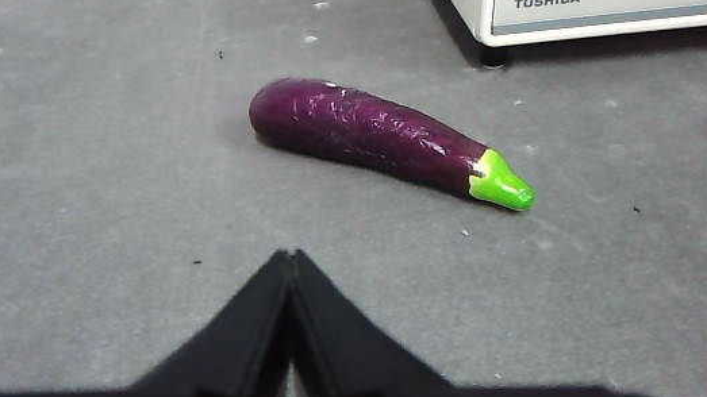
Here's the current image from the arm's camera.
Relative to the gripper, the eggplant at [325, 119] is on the right.
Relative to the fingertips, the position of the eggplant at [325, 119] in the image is higher.
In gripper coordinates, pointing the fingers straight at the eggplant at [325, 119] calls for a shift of 2.0 centimetres right and 3.6 centimetres down.
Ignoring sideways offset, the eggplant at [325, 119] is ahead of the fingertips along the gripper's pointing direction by 22.6 centimetres.
